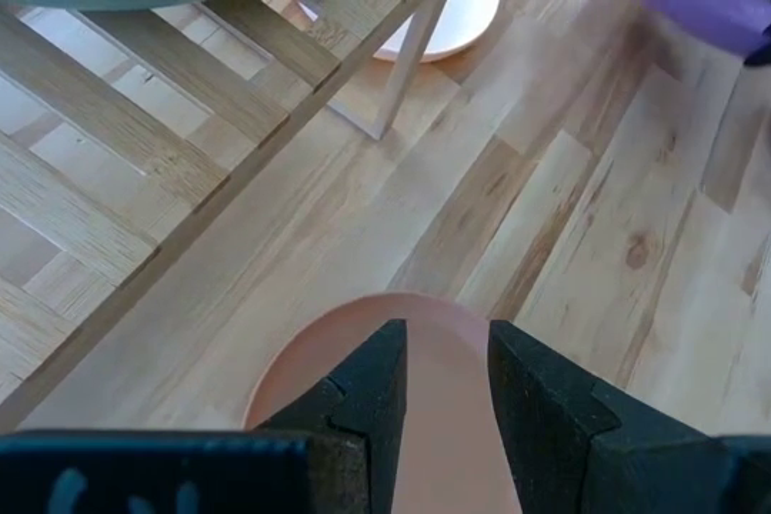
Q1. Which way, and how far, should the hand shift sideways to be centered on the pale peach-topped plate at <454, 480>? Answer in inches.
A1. 0.6 inches right

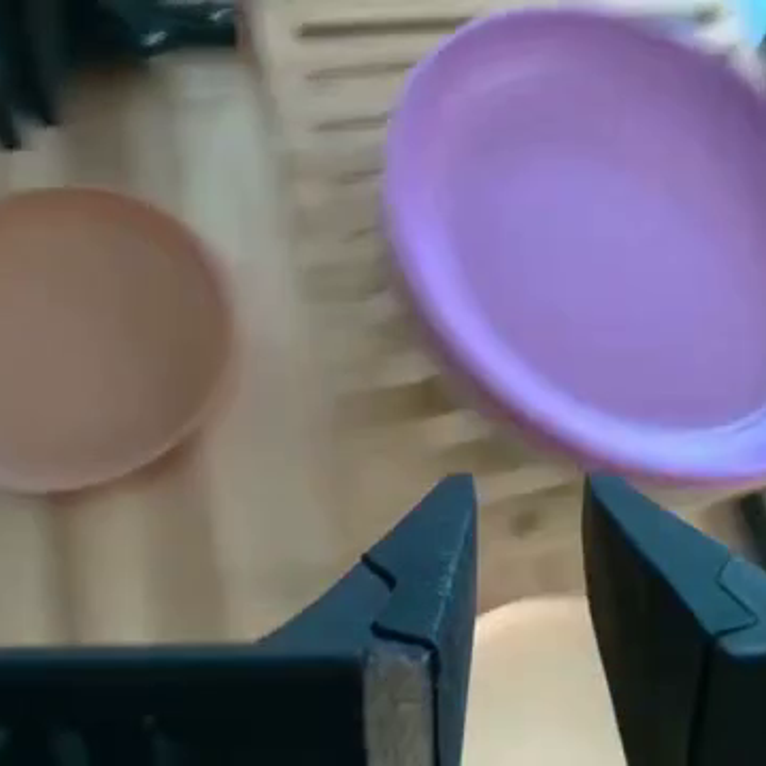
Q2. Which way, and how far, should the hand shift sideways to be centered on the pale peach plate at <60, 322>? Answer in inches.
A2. 10.0 inches left

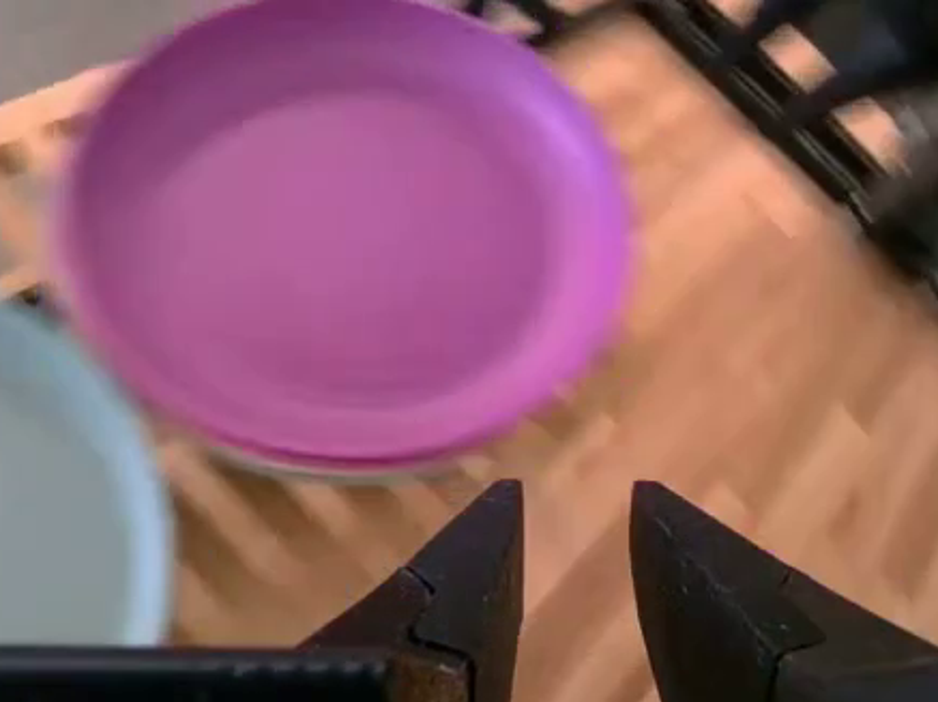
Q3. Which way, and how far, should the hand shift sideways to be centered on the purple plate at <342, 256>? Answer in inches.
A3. 3.0 inches left

